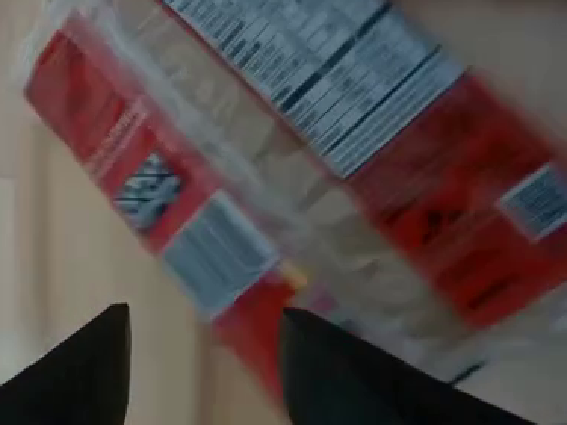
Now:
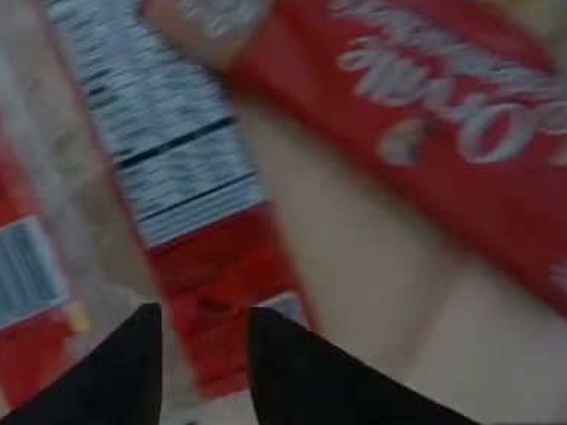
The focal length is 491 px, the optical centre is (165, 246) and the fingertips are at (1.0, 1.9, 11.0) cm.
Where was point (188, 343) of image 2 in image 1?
[428, 268]
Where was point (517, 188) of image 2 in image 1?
out of view
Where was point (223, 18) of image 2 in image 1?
out of view
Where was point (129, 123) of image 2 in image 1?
[278, 63]
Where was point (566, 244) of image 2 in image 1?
out of view
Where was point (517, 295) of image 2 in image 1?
out of view
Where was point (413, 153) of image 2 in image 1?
out of view
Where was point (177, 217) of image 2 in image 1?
[363, 135]
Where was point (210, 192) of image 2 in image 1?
[392, 93]
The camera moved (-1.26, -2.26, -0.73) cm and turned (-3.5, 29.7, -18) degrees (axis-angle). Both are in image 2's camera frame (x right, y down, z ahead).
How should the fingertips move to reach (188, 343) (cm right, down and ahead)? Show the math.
In image 1: (428, 268)
Lens distortion: small
Without the rotation = (428, 268) rotated by (3.5, -29.7, 18) degrees = (143, 270)
Shift in y = 270 - 343 = -73 px
Pixels from centre = 270 - 246 = 24 px
Depth = (focal length * move down - pixels from centre * move ahead) / shift = (491 * (-2.26) - 24 * (-0.73)) / (-73) = (-1109.66 - (-17.52)) / (-73) = -1092.14 / (-73) = 15.0 cm
Right of the camera = (x - centre x) * depth / focal length = (188 - 165) * 15.0 / 491 = 0.7 cm
Down from the camera = (y - centre y) * depth / focal length = (343 - 246) * 15.0 / 491 = 3.0 cm
Offset = (right, down, depth) - fingertips = (0.7, 3.0, 15.0) - (1.0, 1.9, 11.0) = (-0.3, 1.1, 4.0) cm
Would the fingertips close on that exact spot? no
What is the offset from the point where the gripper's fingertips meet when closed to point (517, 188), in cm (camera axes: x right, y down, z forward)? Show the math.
In image 1: out of view, so can't triangulate
Estimated depth ~ 13.2 cm
Right of the camera = (x - centre x) * depth / focal length = (517 - 165) * 13.2 / 491 = 9.5 cm
Down from the camera = (y - centre y) * depth / focal length = (188 - 246) * 13.2 / 491 = -1.6 cm
Offset = (right, down, depth) - fingertips = (9.5, -1.6, 13.2) - (1.0, 1.9, 11.0) = (8.5, -3.5, 2.2) cm
Would the fingertips close on that exact spot? no
